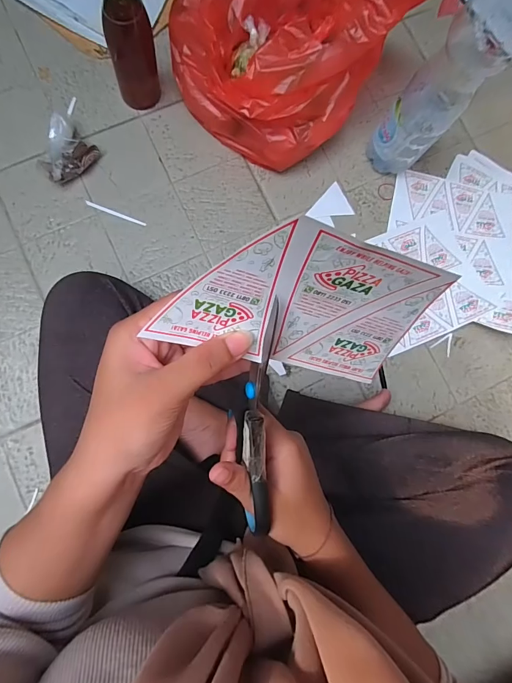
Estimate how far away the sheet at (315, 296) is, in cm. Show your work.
Opposite edges: (140, 336), (457, 278)
Real size ≈ 15.4 cm
Size in pixels = sqrt((457 - 140)^2 + (336 - 278)^2) = 322 px
Focal length ≈ 370 px
Distance from the camera = focal length * real size / size in pixels = 370 * 15.4 / 322 = 17.7 cm
